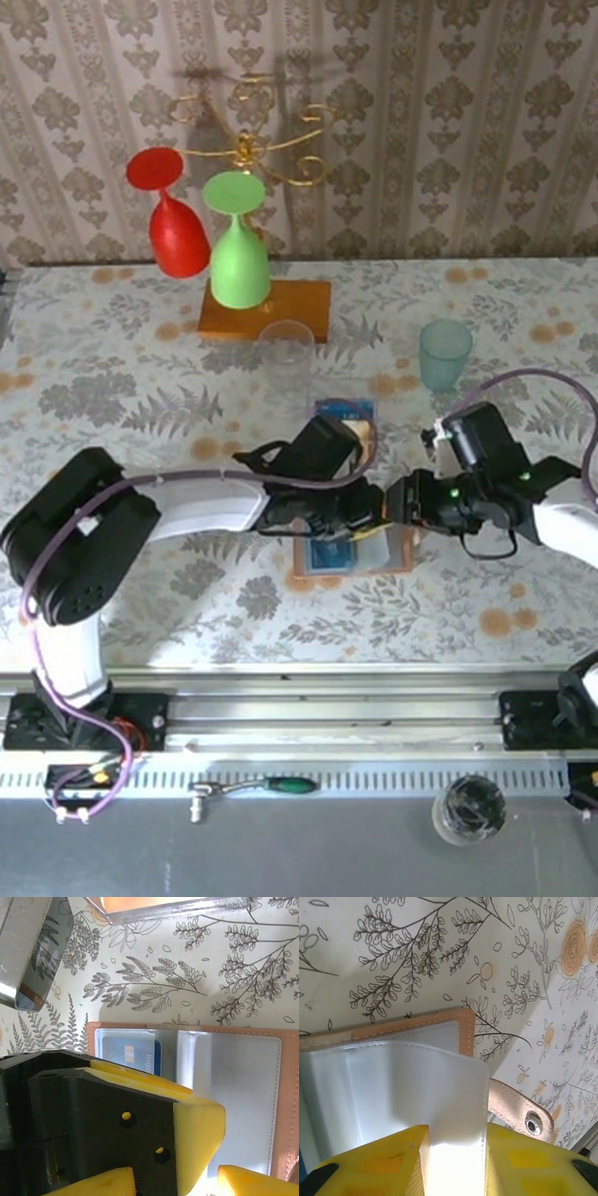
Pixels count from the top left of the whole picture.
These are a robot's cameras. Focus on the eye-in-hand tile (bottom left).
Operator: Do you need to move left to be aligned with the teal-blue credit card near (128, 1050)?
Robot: yes
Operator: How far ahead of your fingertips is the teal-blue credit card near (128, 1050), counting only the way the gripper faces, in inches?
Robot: Estimated 4.3 inches.
